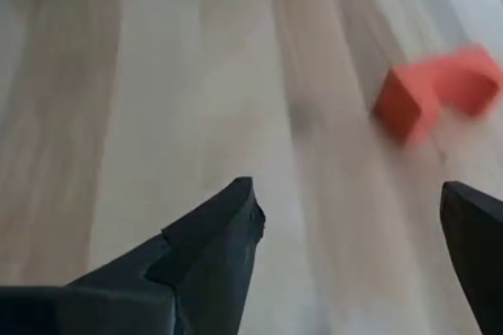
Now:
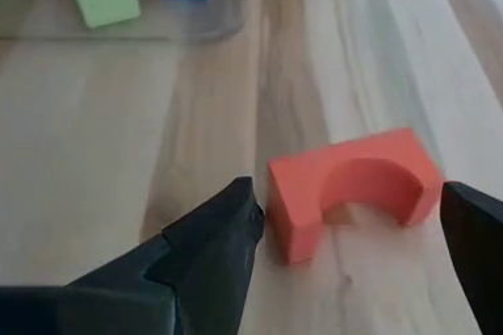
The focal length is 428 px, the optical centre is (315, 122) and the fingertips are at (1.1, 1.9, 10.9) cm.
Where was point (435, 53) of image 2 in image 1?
out of view
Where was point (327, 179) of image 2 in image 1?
[434, 81]
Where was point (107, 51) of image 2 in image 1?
out of view
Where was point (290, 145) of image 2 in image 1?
[379, 63]
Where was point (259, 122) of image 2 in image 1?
[350, 46]
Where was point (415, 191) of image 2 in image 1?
[491, 89]
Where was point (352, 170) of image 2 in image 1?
[448, 75]
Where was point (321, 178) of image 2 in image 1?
[430, 80]
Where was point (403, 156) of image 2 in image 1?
[482, 64]
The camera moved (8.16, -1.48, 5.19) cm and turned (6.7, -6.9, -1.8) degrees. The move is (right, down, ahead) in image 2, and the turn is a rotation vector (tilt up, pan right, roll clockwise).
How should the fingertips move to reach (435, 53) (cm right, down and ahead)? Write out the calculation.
Match in image 1: out of view, so can't triangulate
Depth ~ 26.2 cm
Right of the camera = (x - centre x) * depth / focal length = (435 - 315) * 26.2 / 428 = 7.3 cm
Down from the camera = (y - centre y) * depth / focal length = (53 - 122) * 26.2 / 428 = -4.2 cm
Offset = (right, down, depth) - fingertips = (7.3, -4.2, 26.2) - (1.1, 1.9, 10.9) = (6.2, -6.1, 15.3) cm
Is that point where the fingertips would close? no
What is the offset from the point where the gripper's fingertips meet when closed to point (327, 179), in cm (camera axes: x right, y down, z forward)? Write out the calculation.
Match in image 1: (434, 81)
Lens distortion: small
Corrected for the turn = (434, 81) rotated by (-6.7, 6.9, 1.8) degrees = (492, 135)
Shift in x = 492 - 327 = 165 px
Pixels from centre = 492 - 315 = 177 px
Depth = (focal length * move right - pixels from centre * move ahead) / shift = (428 * 8.16 - 177 * 5.19) / 165 = (3492.48 - 918.63) / 165 = 2573.85 / 165 = 15.6 cm
Right of the camera = (x - centre x) * depth / focal length = (327 - 315) * 15.6 / 428 = 0.4 cm
Down from the camera = (y - centre y) * depth / focal length = (179 - 122) * 15.6 / 428 = 2.1 cm
Offset = (right, down, depth) - fingertips = (0.4, 2.1, 15.6) - (1.1, 1.9, 10.9) = (-0.7, 0.2, 4.7) cm
Is that point where the fingertips would close? no
